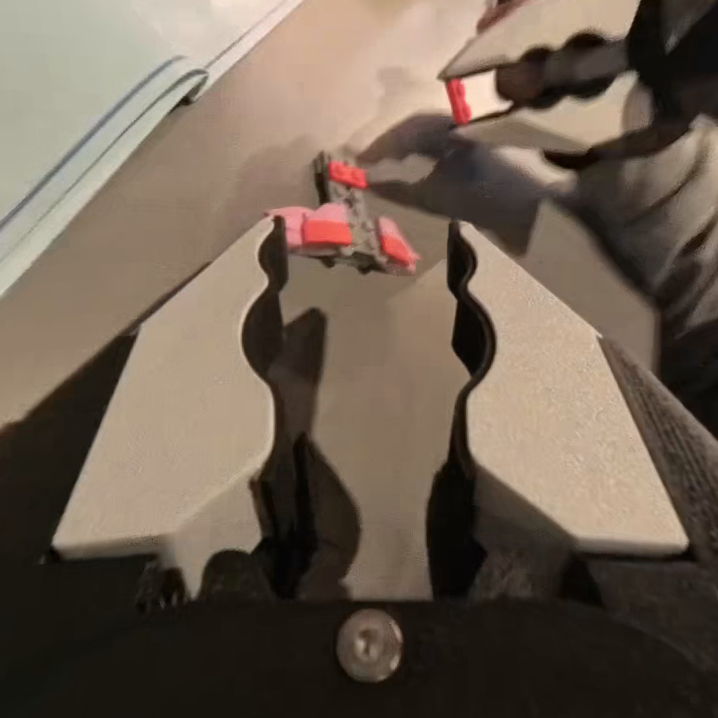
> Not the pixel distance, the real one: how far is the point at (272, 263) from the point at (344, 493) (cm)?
7.8 cm.
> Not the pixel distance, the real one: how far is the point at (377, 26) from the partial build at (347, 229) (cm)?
17.1 cm.
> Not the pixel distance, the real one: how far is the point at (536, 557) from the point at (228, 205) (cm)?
14.6 cm.
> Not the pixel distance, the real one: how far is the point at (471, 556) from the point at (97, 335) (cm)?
13.3 cm.
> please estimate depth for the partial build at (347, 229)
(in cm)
18.5 cm.
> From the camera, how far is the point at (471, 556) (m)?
0.185 m.
